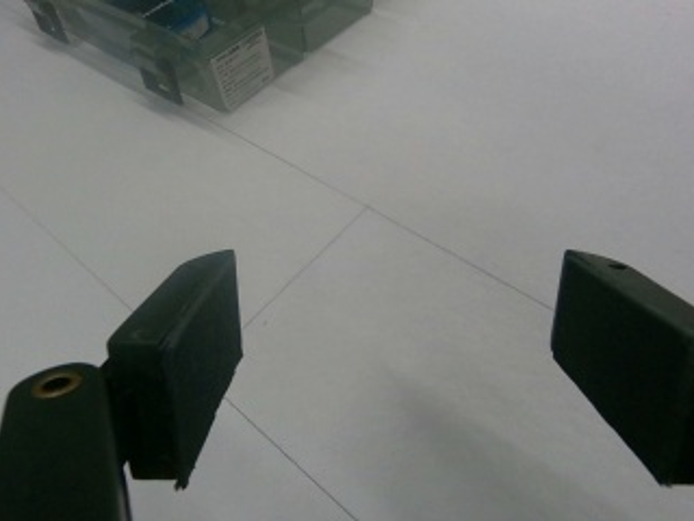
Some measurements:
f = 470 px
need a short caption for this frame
Open black gripper jaws above a white surface marked with thin lines, with a clear greenish container at the top left.

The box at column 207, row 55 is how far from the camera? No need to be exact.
~8 in

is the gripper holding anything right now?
No, the jaws are open with nothing between them.

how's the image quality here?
It's a bit soft and grainy, with dull, greyish lighting.

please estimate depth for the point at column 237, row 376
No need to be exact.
~6 in

